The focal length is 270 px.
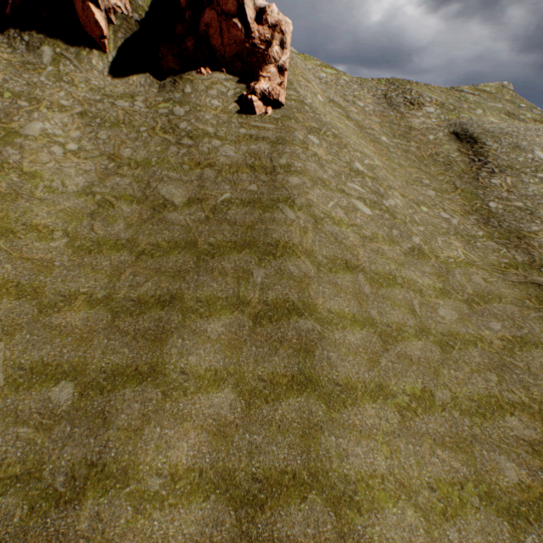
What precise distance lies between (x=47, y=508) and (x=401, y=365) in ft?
43.3

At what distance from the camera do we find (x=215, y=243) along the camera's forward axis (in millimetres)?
13914

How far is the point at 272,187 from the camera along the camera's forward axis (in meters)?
16.2

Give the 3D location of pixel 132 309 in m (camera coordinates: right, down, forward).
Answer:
(-6.08, 1.65, 11.89)

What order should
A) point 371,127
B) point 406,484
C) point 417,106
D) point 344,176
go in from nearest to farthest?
point 406,484 < point 344,176 < point 371,127 < point 417,106

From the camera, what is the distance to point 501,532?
883 centimetres

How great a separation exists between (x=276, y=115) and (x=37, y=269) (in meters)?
18.2

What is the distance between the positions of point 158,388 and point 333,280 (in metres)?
9.07

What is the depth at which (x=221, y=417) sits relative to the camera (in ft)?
31.9

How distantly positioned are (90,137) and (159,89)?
25.1 feet

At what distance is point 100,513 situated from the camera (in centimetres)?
787

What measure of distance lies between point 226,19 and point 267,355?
2519cm

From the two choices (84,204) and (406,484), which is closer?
(406,484)

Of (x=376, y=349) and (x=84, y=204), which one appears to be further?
(x=84, y=204)

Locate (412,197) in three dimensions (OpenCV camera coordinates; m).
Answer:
(11.42, -6.00, 21.95)

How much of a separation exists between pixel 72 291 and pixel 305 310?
10.5 m

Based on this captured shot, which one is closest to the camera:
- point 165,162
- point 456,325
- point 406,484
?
point 406,484

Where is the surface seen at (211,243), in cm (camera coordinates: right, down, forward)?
(-307, -146, 1395)

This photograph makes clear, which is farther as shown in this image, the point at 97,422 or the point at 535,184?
the point at 535,184

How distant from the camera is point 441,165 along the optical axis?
2689 cm

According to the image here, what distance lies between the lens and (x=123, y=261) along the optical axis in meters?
13.3

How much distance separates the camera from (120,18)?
21.0 m

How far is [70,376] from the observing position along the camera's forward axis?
10.2 m
